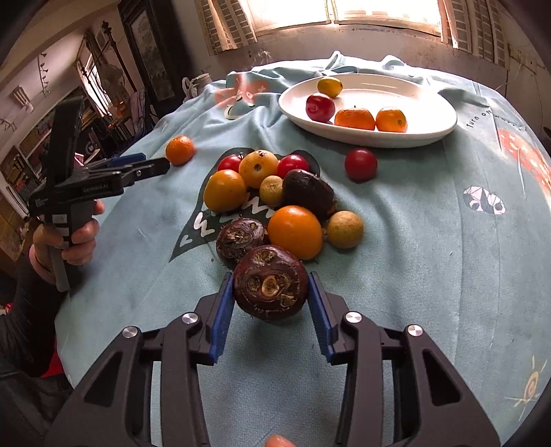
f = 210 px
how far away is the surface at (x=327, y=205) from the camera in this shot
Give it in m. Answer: I'd estimate 0.145 meters.
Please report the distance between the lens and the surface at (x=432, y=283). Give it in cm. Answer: Maybe 10.5 centimeters.
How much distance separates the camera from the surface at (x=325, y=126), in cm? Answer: Around 18.6 centimeters.
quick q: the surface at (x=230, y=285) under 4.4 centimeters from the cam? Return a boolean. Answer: false
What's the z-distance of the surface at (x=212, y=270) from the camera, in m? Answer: Roughly 0.163 meters.
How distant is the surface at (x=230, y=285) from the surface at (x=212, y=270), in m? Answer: They're about 0.063 meters apart.
